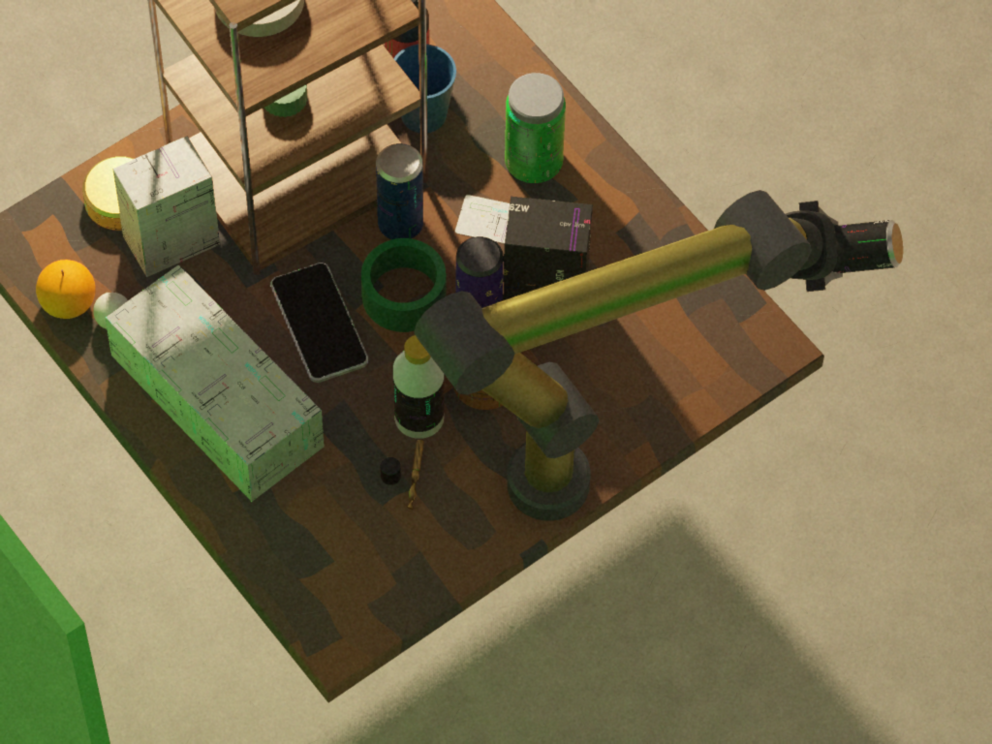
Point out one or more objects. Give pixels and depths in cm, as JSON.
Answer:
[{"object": "can", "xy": [480, 270], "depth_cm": 382.3}, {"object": "box", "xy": [215, 383], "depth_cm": 380.3}]

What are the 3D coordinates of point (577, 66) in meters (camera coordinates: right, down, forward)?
(0.123, -0.458, 5.160)

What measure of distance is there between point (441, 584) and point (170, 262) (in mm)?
514

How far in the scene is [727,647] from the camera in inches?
184.59

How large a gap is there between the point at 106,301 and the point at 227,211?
7.57 inches

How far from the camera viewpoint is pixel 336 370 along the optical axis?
3.902 metres

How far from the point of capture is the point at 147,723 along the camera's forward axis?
15.171 feet

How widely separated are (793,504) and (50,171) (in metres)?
1.198

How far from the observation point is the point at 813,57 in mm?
5172

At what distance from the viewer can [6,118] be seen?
510.2cm

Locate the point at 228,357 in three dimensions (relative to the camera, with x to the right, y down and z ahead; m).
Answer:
(-0.297, -0.016, 3.819)

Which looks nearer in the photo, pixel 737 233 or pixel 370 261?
pixel 737 233

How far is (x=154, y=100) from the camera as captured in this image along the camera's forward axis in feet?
16.803

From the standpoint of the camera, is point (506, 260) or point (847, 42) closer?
point (506, 260)

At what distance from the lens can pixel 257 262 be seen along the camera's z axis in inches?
155.47

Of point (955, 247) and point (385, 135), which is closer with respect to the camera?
point (385, 135)

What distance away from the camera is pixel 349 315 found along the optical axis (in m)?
3.939

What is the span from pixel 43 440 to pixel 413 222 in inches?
41.70
